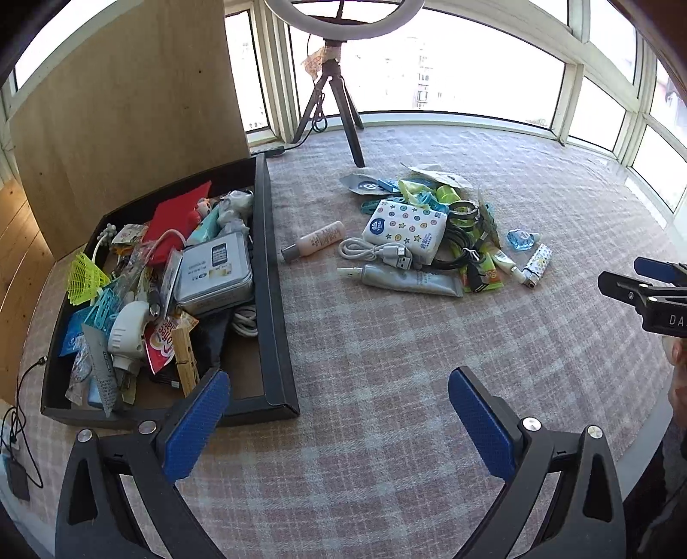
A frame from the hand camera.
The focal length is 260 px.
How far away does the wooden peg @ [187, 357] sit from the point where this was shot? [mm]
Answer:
162 millimetres
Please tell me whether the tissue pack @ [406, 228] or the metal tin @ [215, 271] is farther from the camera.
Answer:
the tissue pack
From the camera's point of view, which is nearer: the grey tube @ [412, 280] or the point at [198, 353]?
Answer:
the point at [198, 353]
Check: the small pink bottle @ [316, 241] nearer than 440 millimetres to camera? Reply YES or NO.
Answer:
YES
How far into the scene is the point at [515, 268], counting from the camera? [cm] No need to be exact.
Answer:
24 centimetres
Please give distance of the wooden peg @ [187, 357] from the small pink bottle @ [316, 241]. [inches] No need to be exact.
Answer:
7 inches
